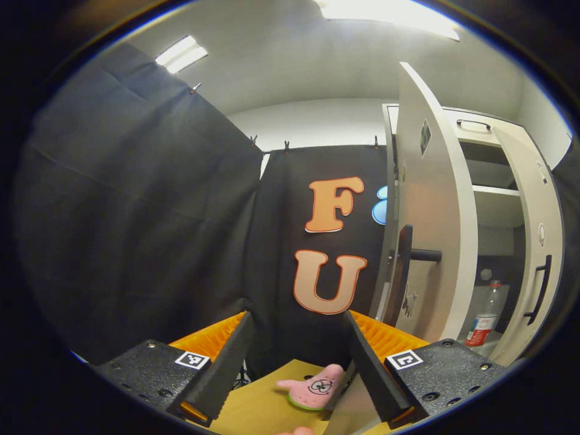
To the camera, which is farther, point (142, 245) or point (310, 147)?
point (310, 147)

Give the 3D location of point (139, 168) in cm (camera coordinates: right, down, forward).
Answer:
(-48.0, -17.5, 45.4)

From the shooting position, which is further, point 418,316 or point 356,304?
point 356,304

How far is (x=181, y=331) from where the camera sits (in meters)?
0.530

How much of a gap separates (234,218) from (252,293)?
42.8 cm

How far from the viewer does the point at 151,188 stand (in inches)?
20.03

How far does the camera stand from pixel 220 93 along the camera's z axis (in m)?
1.739

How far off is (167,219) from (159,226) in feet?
0.143

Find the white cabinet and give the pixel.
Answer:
(492,199)

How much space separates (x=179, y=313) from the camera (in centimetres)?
55.2

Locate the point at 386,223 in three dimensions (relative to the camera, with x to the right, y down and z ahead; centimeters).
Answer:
(18.4, 1.3, 33.7)

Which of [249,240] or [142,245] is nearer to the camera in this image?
[142,245]

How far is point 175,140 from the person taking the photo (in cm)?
57.7

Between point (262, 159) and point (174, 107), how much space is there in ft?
2.290

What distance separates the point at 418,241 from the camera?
17.1 centimetres

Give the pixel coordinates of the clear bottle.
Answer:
(486, 315)

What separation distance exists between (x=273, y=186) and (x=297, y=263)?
18.95 inches

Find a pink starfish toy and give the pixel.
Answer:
(310,387)

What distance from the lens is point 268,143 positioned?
1.237 metres

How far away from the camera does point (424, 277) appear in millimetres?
131
